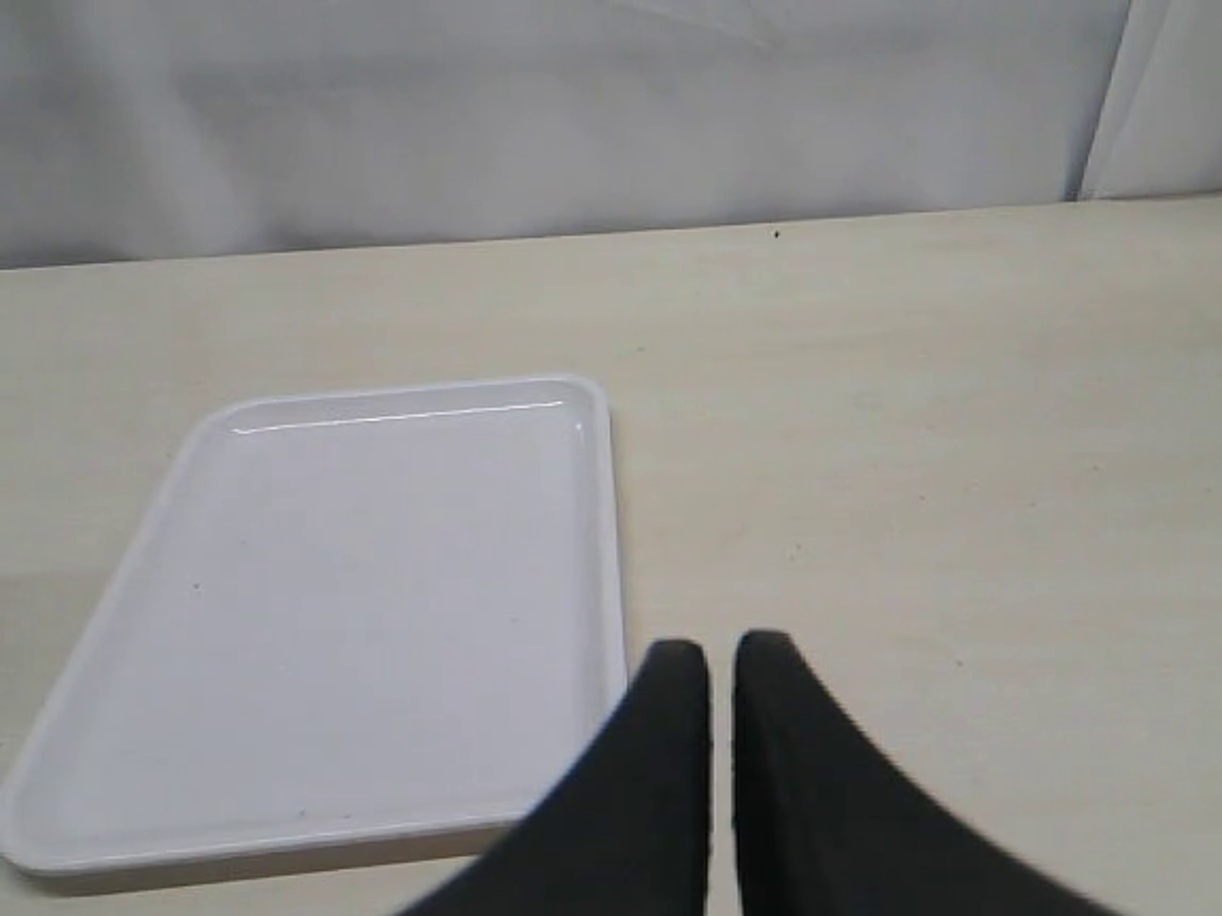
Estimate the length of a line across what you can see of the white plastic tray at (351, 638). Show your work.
Real span ≈ 19.6 cm
Edges: (79, 643), (619, 599)
Span in the image = √((619 − 79)² + (643 − 599)²) = 542 px
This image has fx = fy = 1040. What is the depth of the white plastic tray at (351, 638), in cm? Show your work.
Depth = focal length × real span / span in the image = 1040 × 19.6 / 542 = 37.6 cm
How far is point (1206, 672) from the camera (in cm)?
35.9
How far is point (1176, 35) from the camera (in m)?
0.610
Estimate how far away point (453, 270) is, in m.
0.653
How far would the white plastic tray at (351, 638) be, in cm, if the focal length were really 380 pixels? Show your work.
Depth = focal length × real span / span in the image = 380 × 19.6 / 542 = 13.7 cm
